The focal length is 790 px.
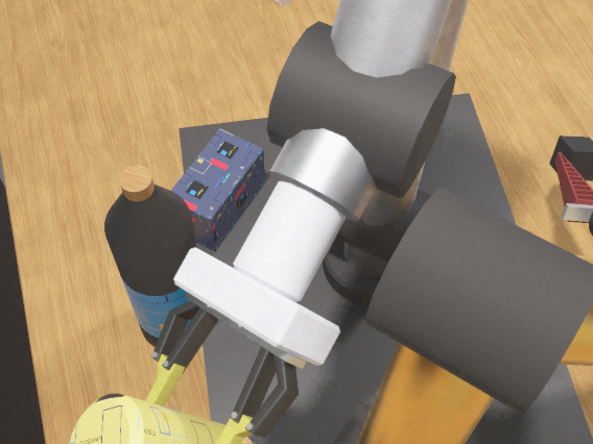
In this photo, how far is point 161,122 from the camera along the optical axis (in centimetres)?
115.3

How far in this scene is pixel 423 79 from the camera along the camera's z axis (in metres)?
0.52

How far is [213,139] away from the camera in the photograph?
1036mm

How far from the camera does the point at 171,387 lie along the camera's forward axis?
1.854 feet

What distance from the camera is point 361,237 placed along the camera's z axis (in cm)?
90.1

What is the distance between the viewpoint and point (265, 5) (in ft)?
4.20

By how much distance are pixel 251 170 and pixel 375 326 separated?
1.764ft

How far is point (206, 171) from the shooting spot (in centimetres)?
100.9

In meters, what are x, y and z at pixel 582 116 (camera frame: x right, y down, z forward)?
(0.418, -0.155, 1.170)

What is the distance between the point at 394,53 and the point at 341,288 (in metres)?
0.51

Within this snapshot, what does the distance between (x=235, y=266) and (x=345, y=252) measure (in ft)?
1.52

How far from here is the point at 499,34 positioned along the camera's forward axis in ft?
4.11

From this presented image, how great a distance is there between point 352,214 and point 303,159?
5.1 centimetres

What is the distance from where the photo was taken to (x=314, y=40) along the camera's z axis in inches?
20.99

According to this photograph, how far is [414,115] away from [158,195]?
1.051 feet

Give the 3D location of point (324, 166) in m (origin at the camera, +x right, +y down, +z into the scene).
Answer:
(0.018, -0.037, 0.521)

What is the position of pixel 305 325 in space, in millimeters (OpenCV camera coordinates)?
(6, 66, 502)
